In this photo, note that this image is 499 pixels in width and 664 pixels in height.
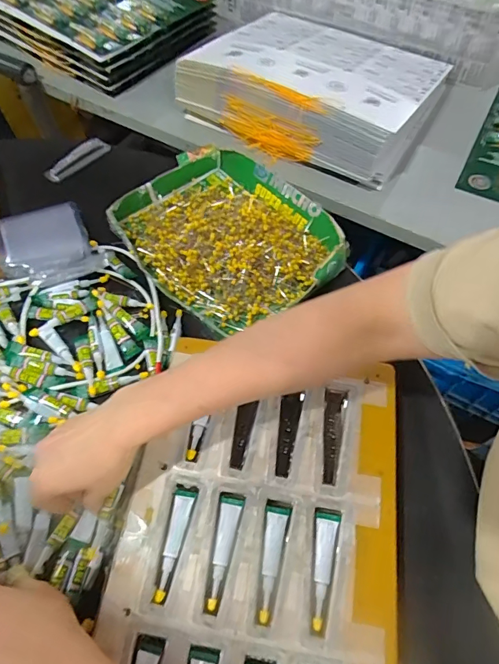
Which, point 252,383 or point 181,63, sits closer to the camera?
point 252,383

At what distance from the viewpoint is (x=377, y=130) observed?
1.824 feet

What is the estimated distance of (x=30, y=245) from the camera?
52.9 centimetres

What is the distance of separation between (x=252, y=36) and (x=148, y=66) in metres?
0.175

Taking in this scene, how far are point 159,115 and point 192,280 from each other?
1.057 feet

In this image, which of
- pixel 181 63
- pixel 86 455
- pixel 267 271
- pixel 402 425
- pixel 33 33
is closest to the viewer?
pixel 86 455

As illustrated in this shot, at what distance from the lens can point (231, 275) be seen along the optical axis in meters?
0.515

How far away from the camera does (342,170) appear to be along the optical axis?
1.987ft

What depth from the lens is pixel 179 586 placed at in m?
0.337

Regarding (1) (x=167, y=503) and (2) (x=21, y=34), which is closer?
(1) (x=167, y=503)

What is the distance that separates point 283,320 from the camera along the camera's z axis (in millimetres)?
324

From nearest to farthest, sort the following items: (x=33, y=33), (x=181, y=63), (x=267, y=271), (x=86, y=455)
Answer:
(x=86, y=455) → (x=267, y=271) → (x=181, y=63) → (x=33, y=33)

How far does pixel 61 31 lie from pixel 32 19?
0.057 metres

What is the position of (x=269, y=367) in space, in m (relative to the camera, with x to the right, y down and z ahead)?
(0.015, 0.027, 0.323)

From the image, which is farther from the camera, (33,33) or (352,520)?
(33,33)

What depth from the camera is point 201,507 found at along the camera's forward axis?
36.8 centimetres

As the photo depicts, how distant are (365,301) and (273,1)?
0.702m

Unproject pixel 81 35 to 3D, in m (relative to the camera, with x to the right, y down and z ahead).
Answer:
(-0.262, -0.462, 0.671)

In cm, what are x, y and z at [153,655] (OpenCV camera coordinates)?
(-7.2, 24.3, 31.8)

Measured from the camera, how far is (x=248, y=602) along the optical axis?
13.06 inches

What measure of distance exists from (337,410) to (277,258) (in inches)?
8.22

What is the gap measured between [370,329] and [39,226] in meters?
0.444

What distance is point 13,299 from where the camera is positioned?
511 millimetres
